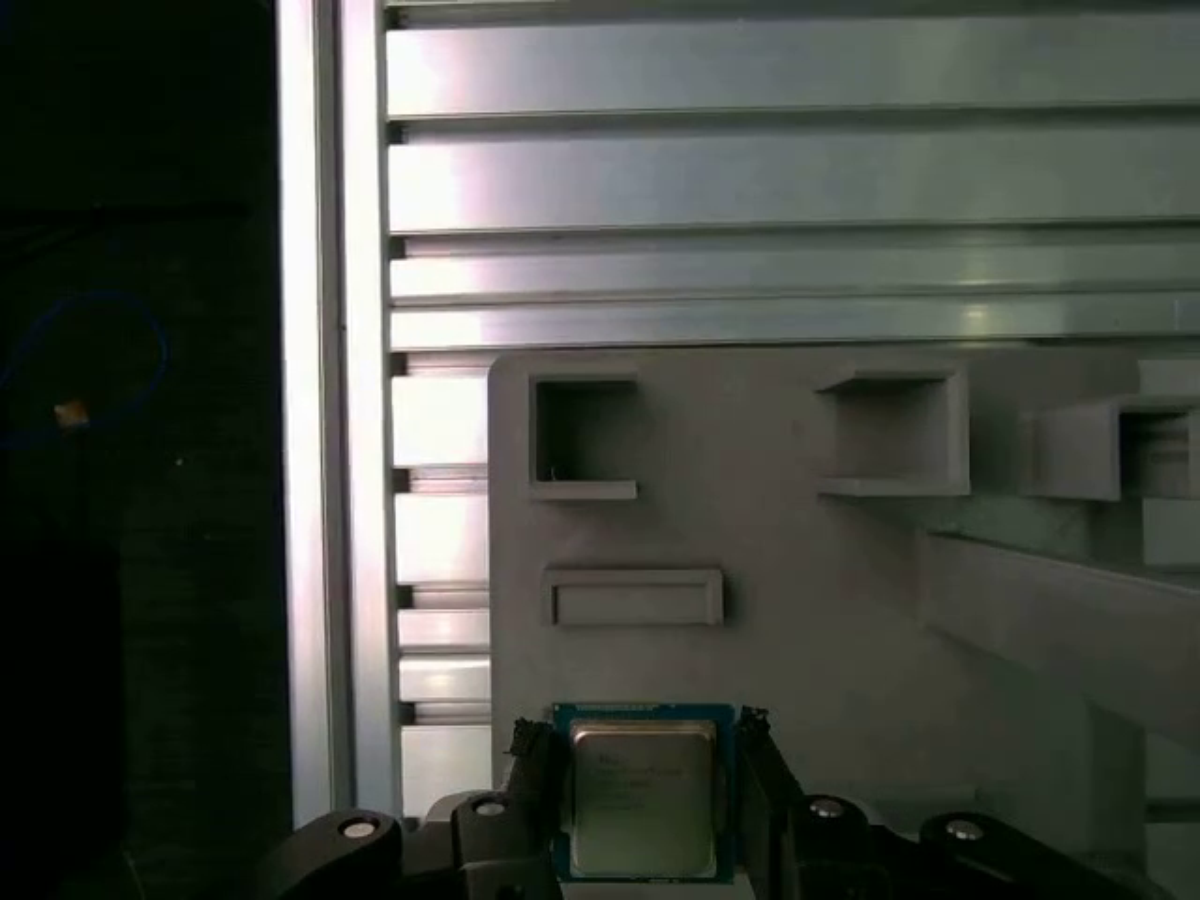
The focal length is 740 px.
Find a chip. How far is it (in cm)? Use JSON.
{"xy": [651, 767], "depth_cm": 14.5}
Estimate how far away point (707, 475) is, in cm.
24.6
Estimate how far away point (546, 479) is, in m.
0.231
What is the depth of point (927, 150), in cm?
25.1
